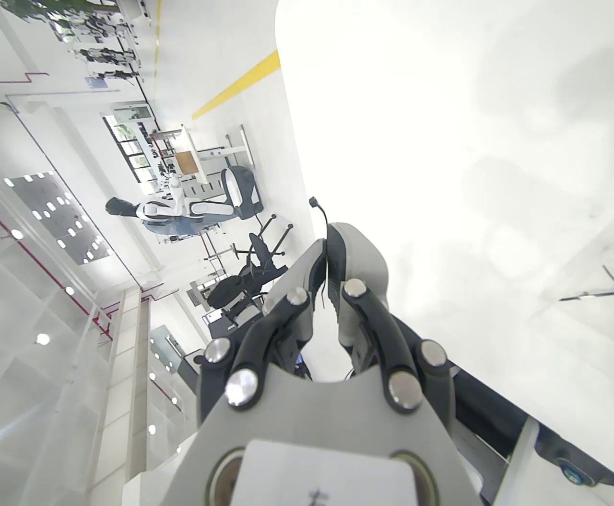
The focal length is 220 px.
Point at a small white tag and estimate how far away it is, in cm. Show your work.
Position in the image: (278, 473)
Opposite edges: (239, 472), (412, 472)
Apparent span = 412 − 239 = 173 px
Physical span ≈ 3.5 cm
Distance = focal length × physical span / apparent span = 220 × 3.5 / 173 = 4.5 cm
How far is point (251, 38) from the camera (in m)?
1.636
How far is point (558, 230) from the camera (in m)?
0.192
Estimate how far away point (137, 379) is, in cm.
449.8
